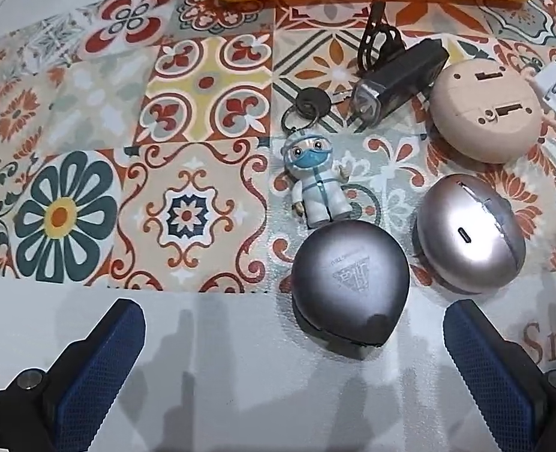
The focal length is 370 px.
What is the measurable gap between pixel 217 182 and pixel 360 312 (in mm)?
110

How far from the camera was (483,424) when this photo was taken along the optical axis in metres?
0.15

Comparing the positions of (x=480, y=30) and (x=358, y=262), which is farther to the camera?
(x=480, y=30)

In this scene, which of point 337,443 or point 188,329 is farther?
point 188,329

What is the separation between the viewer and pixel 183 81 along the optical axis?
24.3 centimetres

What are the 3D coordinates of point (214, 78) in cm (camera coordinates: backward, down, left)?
(-24.1, -10.2, 4.5)

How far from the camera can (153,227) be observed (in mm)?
205

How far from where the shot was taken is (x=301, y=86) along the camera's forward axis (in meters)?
0.23

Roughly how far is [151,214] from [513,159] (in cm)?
21.2

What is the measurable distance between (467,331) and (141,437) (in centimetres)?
16.6

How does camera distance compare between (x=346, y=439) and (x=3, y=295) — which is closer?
(x=346, y=439)

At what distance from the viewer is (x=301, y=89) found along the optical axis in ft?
0.75

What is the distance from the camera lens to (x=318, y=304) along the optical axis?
0.16 metres

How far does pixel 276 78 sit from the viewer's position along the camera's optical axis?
236mm

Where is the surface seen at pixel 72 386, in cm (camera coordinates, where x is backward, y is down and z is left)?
(-7.2, 3.9, 4.9)

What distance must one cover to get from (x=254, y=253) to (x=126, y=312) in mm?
96

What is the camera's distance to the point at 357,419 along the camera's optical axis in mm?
158

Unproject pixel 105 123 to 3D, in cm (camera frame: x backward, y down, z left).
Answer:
(-23.8, -7.2, 12.5)

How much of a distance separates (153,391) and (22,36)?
404 mm

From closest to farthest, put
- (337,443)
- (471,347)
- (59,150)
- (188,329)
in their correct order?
(471,347) → (337,443) → (188,329) → (59,150)

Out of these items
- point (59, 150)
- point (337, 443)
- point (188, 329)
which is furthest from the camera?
point (59, 150)

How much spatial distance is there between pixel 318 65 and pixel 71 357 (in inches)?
8.93

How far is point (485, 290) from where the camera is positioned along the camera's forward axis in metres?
0.16
